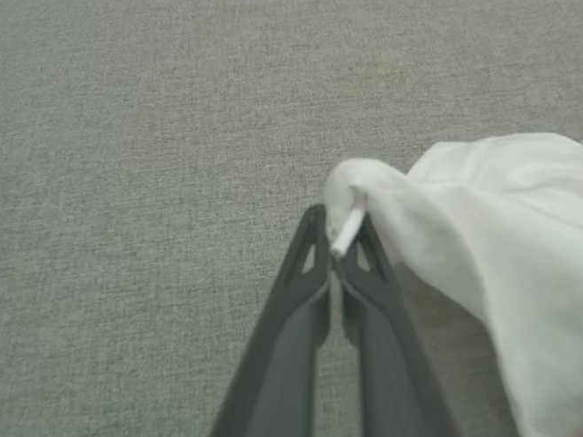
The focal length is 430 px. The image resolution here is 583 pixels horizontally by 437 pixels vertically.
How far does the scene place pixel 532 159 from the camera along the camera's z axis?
141 millimetres

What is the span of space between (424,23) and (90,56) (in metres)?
0.17

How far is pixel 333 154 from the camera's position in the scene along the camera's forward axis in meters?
0.17

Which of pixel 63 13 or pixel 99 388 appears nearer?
pixel 99 388

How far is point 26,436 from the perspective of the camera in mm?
137

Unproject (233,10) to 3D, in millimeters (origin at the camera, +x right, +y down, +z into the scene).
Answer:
(-32, -116, 233)

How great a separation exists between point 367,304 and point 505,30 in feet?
0.65

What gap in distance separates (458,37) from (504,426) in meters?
0.17

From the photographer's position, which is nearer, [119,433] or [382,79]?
[119,433]

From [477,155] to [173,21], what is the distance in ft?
0.58

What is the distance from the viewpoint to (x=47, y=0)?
0.26m

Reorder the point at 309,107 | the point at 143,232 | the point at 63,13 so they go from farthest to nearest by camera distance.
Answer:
the point at 63,13
the point at 309,107
the point at 143,232

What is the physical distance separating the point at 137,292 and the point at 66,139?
0.277 feet

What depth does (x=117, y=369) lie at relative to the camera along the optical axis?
14.4 centimetres

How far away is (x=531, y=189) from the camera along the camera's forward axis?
5.23 inches

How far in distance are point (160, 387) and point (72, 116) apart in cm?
13.0

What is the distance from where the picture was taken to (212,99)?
0.20 meters

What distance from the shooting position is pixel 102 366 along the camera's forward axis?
144 millimetres

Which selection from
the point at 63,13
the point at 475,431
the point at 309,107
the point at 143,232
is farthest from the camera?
the point at 63,13

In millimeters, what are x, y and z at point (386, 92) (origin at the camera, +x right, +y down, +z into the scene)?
(44, -58, 190)

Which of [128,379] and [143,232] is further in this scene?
[143,232]

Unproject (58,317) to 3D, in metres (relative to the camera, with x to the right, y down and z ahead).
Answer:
(-0.079, 0.034, 0.153)

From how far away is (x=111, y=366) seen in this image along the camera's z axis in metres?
0.14
